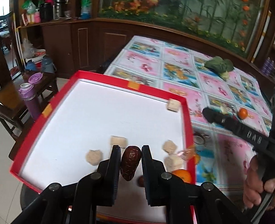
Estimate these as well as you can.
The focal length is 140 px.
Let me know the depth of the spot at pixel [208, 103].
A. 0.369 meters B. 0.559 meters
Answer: A
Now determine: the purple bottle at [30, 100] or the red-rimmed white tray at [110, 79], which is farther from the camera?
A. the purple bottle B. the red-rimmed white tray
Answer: A
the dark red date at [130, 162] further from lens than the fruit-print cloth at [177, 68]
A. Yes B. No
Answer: B
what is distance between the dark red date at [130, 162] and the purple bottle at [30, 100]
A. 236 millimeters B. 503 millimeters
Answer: B
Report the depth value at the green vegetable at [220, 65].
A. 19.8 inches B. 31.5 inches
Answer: A
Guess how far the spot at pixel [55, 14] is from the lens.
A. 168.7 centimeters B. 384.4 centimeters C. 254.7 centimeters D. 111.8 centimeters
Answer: D
